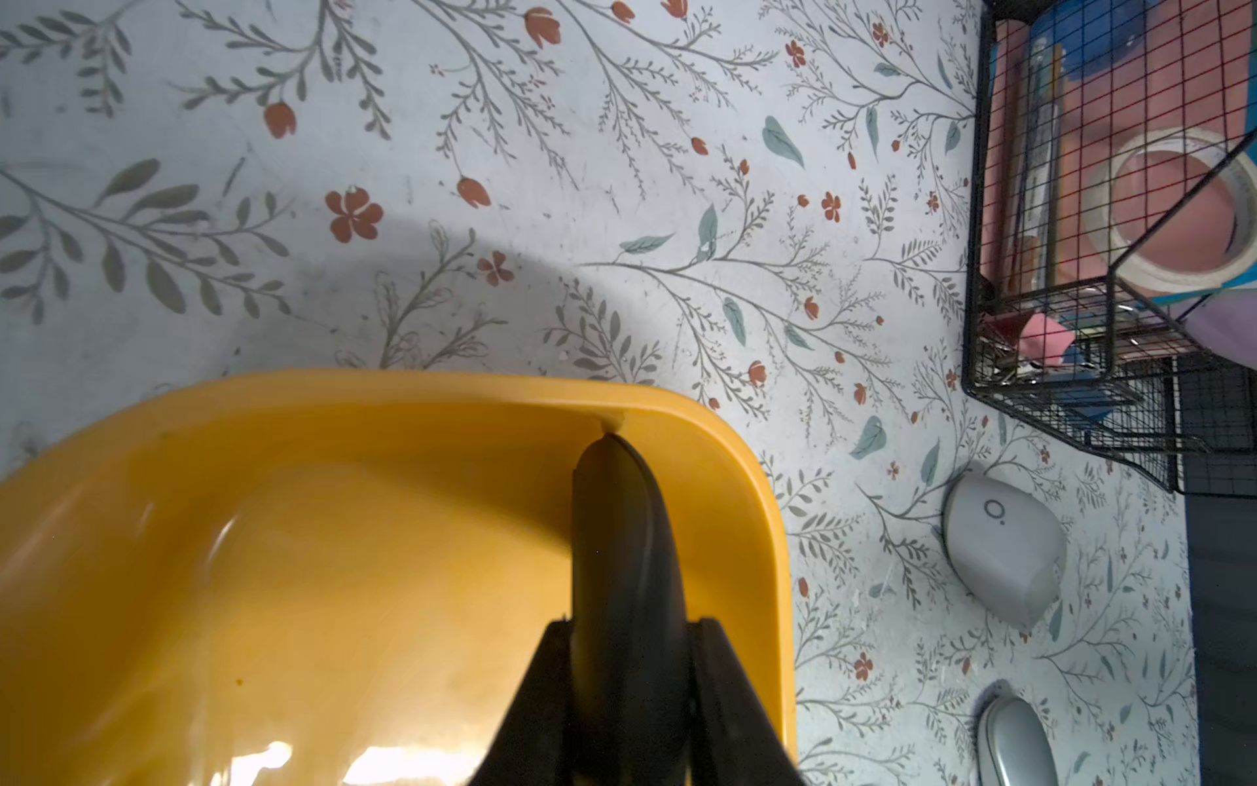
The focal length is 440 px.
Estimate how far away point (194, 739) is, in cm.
10.9
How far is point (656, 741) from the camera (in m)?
0.06
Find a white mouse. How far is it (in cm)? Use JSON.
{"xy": [1001, 530], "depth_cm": 26.0}
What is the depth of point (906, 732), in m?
0.25
